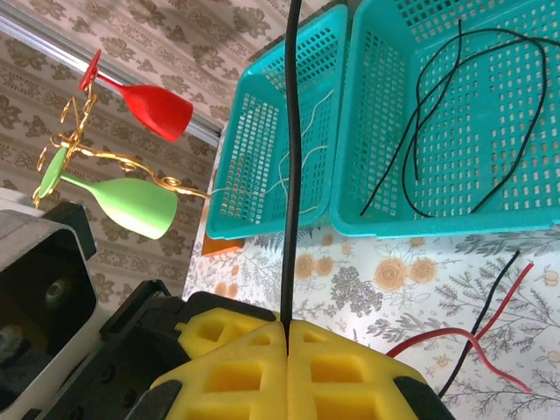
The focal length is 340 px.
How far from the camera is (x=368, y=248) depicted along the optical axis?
45.8 centimetres

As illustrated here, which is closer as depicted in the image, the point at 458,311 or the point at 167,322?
the point at 167,322

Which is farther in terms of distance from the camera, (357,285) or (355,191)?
(357,285)

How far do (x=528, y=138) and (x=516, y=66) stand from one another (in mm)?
97

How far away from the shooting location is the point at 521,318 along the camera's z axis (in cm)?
31.4

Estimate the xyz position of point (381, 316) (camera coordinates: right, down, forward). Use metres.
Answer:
(0.120, 0.129, 0.414)

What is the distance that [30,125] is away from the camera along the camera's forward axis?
2.194 ft

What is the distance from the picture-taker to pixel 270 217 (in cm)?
62.1

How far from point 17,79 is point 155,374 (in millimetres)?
771

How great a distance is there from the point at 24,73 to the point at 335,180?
26.79 inches

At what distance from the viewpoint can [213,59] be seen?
2.306 ft

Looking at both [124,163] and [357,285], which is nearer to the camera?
[357,285]

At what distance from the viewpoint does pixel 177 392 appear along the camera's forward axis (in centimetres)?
6.0

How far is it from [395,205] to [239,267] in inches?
13.07

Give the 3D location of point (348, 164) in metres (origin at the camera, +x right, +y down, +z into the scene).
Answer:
(0.077, -0.054, 0.401)

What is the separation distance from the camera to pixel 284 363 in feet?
0.227

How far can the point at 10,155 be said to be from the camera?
64.2 centimetres

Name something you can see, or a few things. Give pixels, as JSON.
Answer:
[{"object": "black cable", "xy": [293, 167]}, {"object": "red cable", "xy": [447, 332]}]
